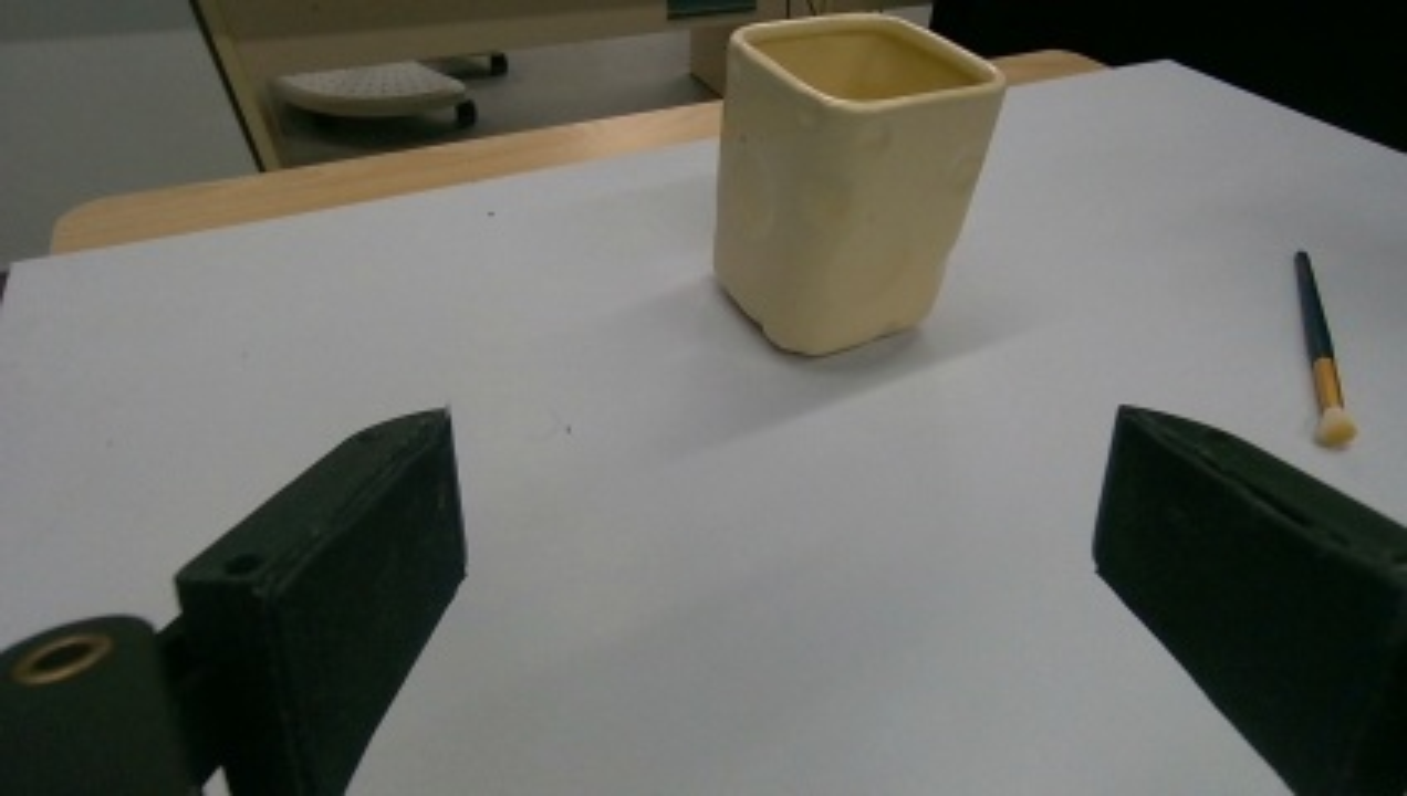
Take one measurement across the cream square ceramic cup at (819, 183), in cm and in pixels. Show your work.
Real size ≈ 9.9 cm
Edge pixels: (716, 176), (974, 195)
Size in pixels = √((974 - 716)² + (195 - 176)²) = 259 px
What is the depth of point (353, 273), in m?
0.328
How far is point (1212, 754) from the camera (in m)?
0.193
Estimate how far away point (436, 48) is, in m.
1.290
